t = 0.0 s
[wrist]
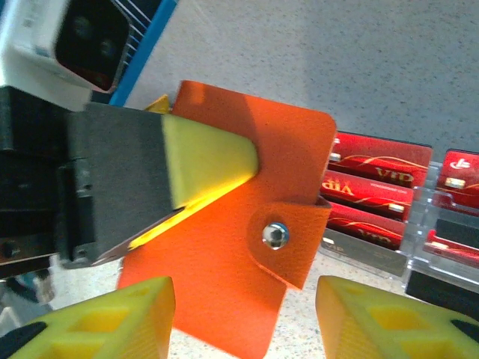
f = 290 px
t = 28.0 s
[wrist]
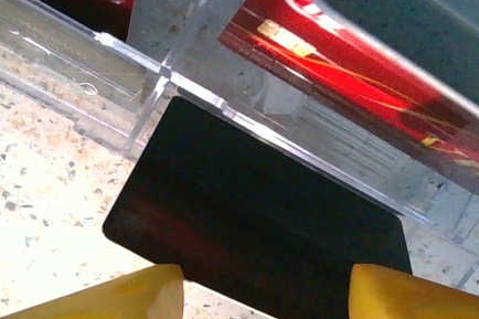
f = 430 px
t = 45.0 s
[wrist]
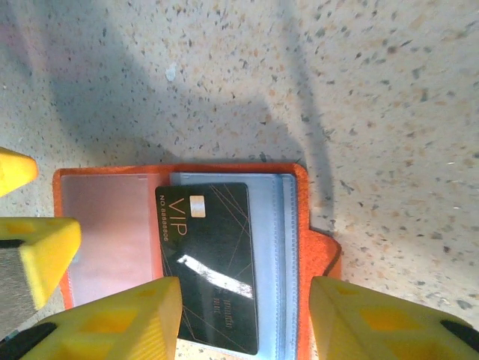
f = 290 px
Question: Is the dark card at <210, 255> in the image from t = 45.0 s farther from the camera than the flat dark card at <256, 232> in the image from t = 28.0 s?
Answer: yes

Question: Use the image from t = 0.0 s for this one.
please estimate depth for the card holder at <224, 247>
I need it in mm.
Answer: ~121 millimetres

